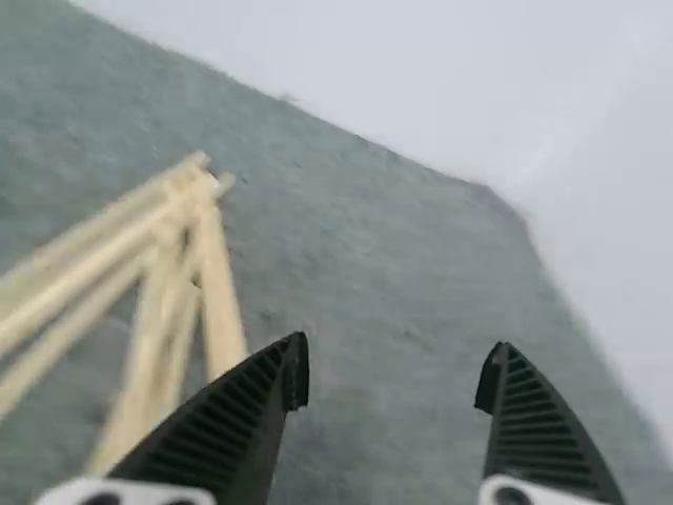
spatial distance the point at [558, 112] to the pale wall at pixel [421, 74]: 18.3 cm
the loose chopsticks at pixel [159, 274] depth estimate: 25.8 cm
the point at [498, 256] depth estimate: 46.2 cm
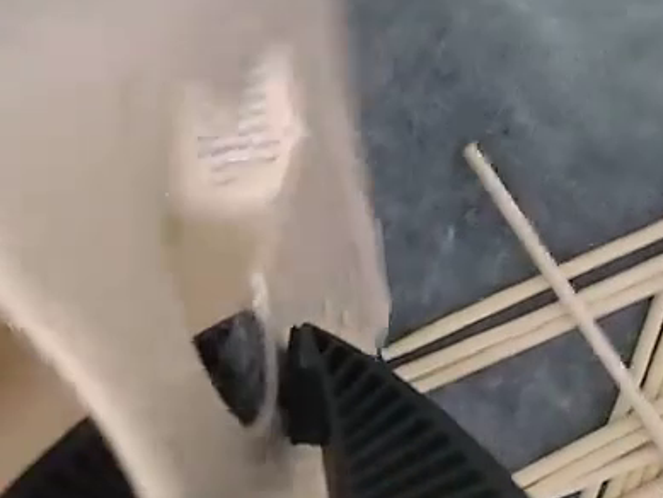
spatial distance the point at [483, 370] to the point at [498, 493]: 20.7 cm
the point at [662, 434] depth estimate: 30.5 cm
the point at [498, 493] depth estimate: 9.4 cm
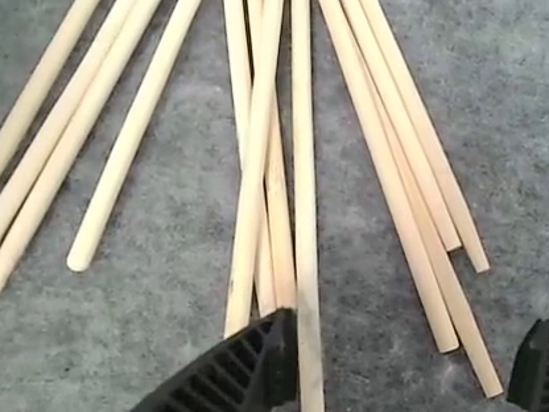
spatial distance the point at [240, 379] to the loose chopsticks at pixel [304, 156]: 7.4 cm
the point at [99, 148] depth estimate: 17.4 cm
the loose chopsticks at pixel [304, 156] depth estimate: 16.9 cm
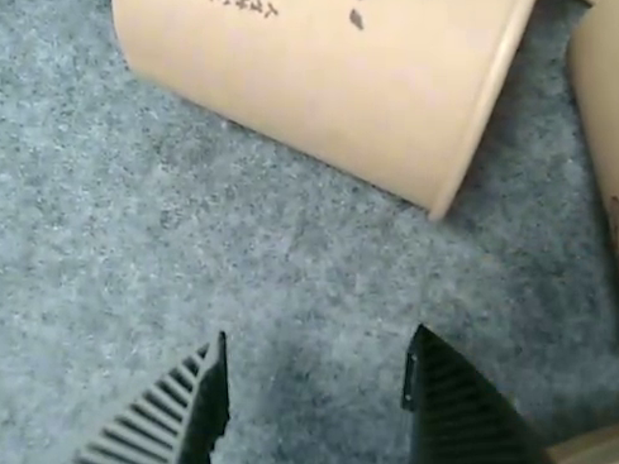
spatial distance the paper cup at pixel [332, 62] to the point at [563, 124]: 8.7 cm
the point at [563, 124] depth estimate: 17.7 cm
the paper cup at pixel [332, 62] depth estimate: 12.6 cm
